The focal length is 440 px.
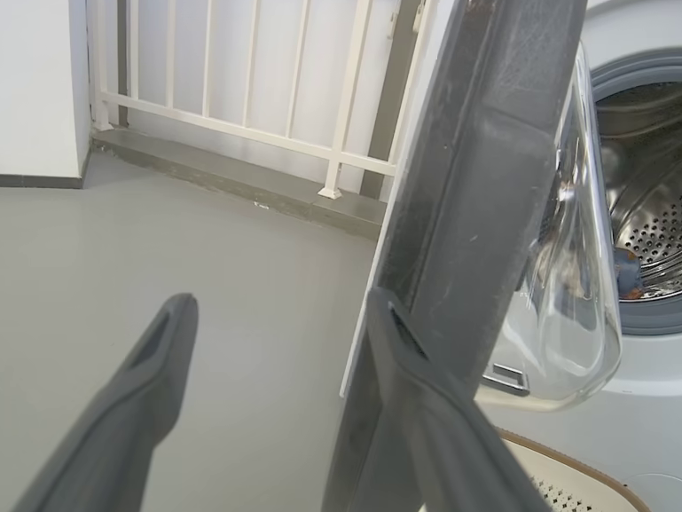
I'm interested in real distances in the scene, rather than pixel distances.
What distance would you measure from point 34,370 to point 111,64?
1150 millimetres

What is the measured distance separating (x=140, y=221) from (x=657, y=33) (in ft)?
3.727

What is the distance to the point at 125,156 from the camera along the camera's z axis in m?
1.470

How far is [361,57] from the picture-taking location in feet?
3.869

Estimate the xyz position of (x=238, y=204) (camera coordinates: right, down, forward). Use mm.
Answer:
(-339, -169, 1396)

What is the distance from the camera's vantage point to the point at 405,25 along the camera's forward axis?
119.6cm

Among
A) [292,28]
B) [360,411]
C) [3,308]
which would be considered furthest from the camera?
[292,28]

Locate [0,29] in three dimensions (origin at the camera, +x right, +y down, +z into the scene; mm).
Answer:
(-884, -588, 975)

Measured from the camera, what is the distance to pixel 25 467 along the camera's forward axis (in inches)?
20.44

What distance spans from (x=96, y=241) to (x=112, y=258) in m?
0.096

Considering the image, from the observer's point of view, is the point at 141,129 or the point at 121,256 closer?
the point at 121,256

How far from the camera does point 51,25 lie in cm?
102.2

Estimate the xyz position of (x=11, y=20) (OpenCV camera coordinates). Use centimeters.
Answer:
(-85.3, -61.1, 97.7)

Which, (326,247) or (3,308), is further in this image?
(326,247)

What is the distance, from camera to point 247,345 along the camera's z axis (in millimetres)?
818

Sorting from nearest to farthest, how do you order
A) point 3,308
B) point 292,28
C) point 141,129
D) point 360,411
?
point 360,411
point 3,308
point 292,28
point 141,129

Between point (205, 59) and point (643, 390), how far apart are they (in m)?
1.335

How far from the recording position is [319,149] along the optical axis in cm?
130.6

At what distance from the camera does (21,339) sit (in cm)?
70.0

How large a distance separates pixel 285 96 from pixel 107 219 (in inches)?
24.96

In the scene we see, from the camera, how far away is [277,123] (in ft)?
4.374

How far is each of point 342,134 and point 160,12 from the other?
713mm
